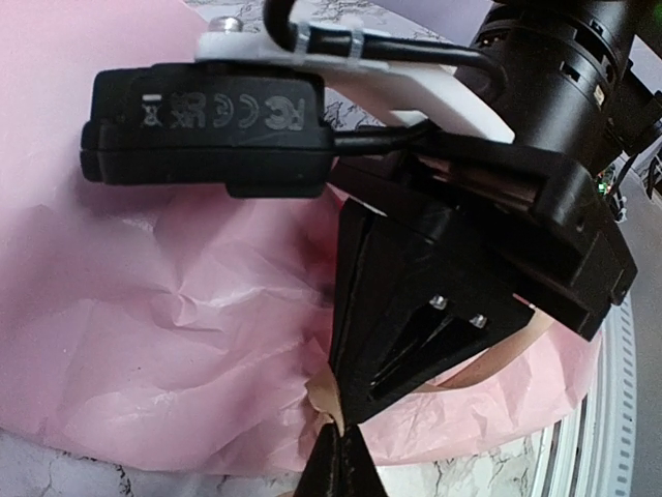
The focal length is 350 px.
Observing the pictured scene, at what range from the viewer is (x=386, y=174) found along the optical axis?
0.099 metres

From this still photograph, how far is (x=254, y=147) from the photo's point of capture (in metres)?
0.061

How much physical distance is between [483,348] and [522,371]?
50 millimetres

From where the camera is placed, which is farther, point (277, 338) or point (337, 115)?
point (337, 115)

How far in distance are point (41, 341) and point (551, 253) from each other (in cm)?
14.9

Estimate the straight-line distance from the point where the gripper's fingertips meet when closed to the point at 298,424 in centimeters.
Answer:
3.3

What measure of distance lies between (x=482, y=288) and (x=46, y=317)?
13.5 cm

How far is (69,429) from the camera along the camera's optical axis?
0.090 metres

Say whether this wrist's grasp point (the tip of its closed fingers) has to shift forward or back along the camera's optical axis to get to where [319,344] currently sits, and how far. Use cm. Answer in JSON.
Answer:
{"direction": "forward", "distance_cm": 4.2}

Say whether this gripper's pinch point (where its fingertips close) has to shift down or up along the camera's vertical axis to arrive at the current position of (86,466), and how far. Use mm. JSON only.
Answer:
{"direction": "down", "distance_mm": 35}

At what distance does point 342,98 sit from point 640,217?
0.461 metres

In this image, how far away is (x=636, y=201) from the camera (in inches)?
15.78

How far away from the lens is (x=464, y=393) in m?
0.135

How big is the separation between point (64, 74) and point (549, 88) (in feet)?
0.469

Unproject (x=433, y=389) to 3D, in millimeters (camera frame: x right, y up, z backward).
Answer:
(39, -55, -132)

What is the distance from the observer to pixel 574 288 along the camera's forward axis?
0.064 metres

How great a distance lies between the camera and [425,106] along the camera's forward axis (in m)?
0.074

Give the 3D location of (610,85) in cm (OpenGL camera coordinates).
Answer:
(8.7, 5.4, -7.9)

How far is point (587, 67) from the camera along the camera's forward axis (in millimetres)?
75

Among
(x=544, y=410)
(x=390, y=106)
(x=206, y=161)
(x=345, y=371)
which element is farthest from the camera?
(x=544, y=410)

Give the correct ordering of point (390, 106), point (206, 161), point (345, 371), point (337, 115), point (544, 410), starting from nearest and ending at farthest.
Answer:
point (206, 161), point (390, 106), point (345, 371), point (544, 410), point (337, 115)

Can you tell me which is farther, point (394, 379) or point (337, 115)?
point (337, 115)

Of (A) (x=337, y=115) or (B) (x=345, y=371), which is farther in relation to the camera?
(A) (x=337, y=115)

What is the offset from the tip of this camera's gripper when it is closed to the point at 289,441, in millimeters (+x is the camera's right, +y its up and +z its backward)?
(-19, -18, -26)

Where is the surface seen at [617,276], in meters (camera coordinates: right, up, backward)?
(0.074, -0.006, -0.072)

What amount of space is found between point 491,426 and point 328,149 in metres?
0.138

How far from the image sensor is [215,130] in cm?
5.7
